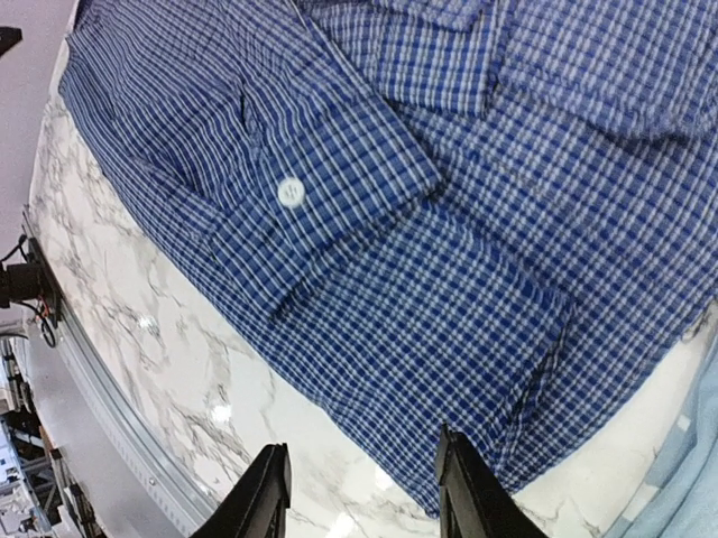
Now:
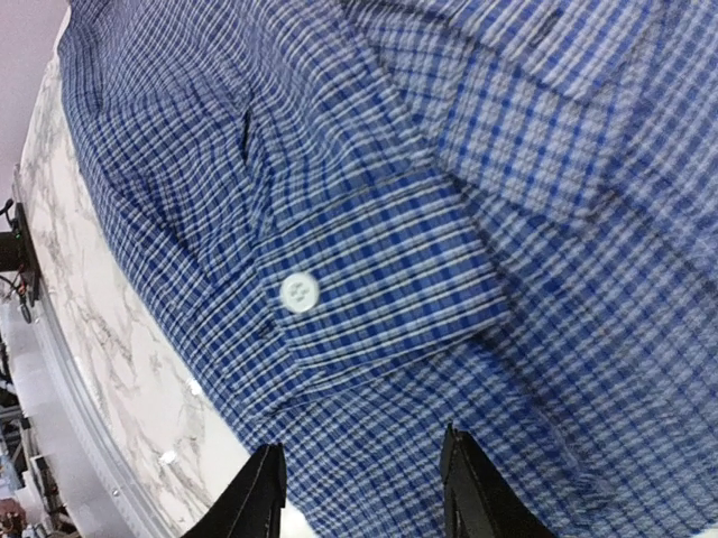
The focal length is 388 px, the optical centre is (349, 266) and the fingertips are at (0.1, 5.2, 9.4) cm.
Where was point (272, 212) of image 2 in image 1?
[267, 145]
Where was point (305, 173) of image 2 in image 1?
[288, 117]
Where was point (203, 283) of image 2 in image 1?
[216, 212]
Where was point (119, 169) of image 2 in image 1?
[142, 154]
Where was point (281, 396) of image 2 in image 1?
[286, 290]
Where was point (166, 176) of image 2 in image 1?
[183, 149]
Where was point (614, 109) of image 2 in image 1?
[489, 30]
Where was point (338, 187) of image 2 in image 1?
[312, 117]
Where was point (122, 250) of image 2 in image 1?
[148, 212]
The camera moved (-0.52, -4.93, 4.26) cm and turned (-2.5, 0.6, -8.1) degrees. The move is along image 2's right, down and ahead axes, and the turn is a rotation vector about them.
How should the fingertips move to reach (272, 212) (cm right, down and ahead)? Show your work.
Same point in image 1: (267, 145)
Lens distortion: small
Corrected for the turn = (267, 145) rotated by (2.5, -0.6, 8.1) degrees = (281, 115)
Disparity in y = 115 - 212 = -97 px
Pixels from centre = 115 - 266 = -151 px
Depth = (focal length * move down - pixels from centre * move ahead) / disparity = (388 * (-4.93) - (-151) * 4.26) / (-97) = (-1912.84 - (-643.26)) / (-97) = -1269.58 / (-97) = 13.1 cm
Right of the camera = (x - centre x) * depth / focal length = (272 - 349) * 13.1 / 388 = -2.6 cm
Down from the camera = (y - centre y) * depth / focal length = (212 - 266) * 13.1 / 388 = -1.8 cm
Offset = (right, down, depth) - fingertips = (-2.6, -1.8, 13.1) - (0.1, 5.2, 9.4) = (-2.7, -7.0, 3.7) cm
Would closing now pinch that exact spot? no
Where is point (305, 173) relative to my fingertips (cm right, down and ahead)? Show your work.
Same point in image 1: (288, 117)
Lens distortion: too large to triangulate
Depth by eye ~ 12.9 cm
Right of the camera = (x - centre x) * depth / focal length = (305 - 349) * 12.9 / 388 = -1.5 cm
Down from the camera = (y - centre y) * depth / focal length = (173 - 266) * 12.9 / 388 = -3.1 cm
Offset = (right, down, depth) - fingertips = (-1.5, -3.1, 12.9) - (0.1, 5.2, 9.4) = (-1.6, -8.3, 3.5) cm
Would closing now pinch that exact spot? no
